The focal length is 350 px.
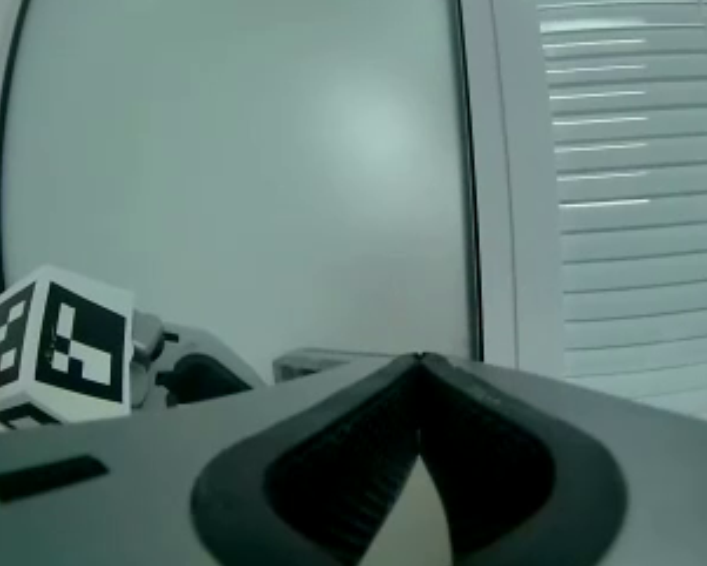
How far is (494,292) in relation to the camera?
0.235 m

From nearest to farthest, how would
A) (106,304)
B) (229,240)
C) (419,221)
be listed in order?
(106,304) → (419,221) → (229,240)

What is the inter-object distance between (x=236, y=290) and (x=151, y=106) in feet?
0.784

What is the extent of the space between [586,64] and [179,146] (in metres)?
0.399

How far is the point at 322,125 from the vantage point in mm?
288

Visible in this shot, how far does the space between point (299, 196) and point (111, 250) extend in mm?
296

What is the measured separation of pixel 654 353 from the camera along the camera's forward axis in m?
0.221

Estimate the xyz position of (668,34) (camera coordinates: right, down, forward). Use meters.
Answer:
(0.233, -0.173, 0.154)

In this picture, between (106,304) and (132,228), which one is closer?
(106,304)

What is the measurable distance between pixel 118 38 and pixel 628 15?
0.599m

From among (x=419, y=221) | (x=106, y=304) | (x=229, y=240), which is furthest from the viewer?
(x=229, y=240)

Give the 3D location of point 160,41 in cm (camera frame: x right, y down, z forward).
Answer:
(-24.8, -27.0, 34.8)

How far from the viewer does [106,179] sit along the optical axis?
42.0cm

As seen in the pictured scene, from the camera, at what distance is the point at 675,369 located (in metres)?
0.219

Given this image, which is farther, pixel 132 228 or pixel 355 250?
pixel 132 228

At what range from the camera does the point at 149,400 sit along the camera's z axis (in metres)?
0.232

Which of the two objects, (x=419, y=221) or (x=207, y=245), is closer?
(x=419, y=221)

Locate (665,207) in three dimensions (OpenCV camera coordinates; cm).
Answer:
(22.3, -4.1, 19.2)

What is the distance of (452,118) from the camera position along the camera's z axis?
24.5 cm

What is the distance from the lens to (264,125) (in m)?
0.311

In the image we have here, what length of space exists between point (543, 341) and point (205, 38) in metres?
0.435

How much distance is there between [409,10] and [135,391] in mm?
345

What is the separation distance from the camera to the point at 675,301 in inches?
8.13
